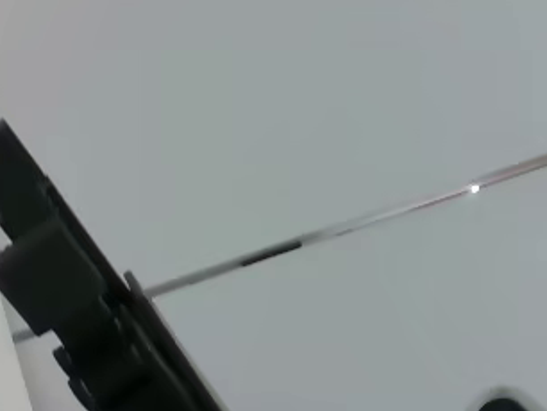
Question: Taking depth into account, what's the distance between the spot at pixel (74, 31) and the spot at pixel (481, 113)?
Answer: Looks like 254 mm.

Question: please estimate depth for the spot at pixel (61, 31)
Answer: 683 mm or so.

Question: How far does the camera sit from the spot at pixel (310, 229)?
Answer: About 645 mm.

